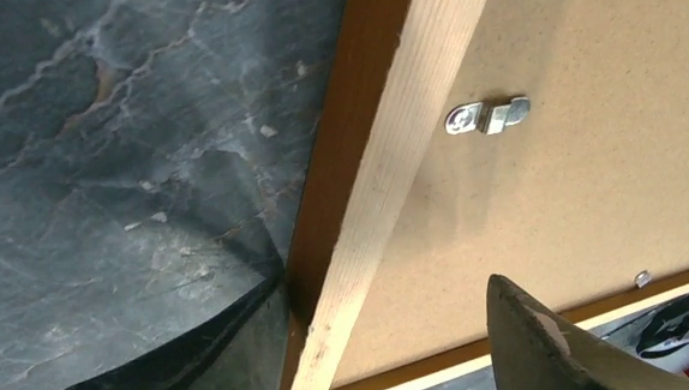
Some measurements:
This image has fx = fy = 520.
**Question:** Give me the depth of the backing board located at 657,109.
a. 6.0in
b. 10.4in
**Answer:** a

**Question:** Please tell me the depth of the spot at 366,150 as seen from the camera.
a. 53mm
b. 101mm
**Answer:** b

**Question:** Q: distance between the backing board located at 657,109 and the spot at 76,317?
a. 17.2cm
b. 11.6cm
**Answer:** a

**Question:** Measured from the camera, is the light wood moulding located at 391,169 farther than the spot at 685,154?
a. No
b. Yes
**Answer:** a

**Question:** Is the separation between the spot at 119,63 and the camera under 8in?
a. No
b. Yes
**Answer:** b

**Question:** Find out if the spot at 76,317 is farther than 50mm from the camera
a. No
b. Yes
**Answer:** b

